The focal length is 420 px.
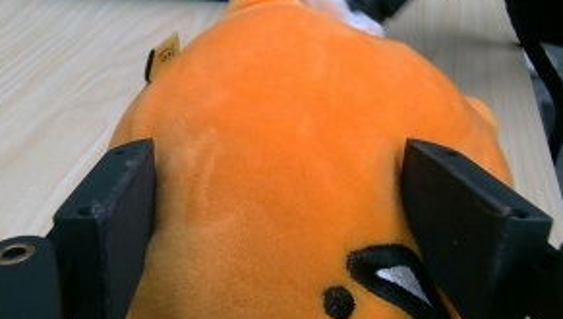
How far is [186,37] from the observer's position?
0.892ft

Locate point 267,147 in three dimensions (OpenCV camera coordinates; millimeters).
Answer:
(-3, -3, 90)

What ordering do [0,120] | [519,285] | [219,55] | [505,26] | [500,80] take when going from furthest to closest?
[505,26]
[500,80]
[0,120]
[219,55]
[519,285]

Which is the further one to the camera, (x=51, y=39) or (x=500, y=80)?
(x=500, y=80)

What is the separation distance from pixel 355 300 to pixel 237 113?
45 mm

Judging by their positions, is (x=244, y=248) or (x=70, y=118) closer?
(x=244, y=248)

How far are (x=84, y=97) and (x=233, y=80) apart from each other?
0.159 m

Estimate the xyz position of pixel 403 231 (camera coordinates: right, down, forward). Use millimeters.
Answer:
(26, 15, 93)

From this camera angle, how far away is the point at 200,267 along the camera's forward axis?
3.25 inches

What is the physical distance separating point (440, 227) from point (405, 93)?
3.6 centimetres

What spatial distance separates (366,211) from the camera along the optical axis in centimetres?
9.1

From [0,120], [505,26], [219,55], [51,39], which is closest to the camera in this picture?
[219,55]

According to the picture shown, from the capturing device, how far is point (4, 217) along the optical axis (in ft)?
0.546

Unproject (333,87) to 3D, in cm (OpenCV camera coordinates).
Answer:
(1.2, -1.7, 9.9)

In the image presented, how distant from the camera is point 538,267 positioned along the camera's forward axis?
0.233 feet

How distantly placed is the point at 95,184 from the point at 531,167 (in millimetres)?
232

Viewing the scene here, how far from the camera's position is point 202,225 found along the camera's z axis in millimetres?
85

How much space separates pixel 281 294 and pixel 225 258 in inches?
0.51

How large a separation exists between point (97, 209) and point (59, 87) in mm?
192

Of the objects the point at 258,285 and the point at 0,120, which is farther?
the point at 0,120

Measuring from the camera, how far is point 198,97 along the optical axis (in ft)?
0.312

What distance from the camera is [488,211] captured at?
7.2 centimetres

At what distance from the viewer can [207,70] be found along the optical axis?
9.9 centimetres
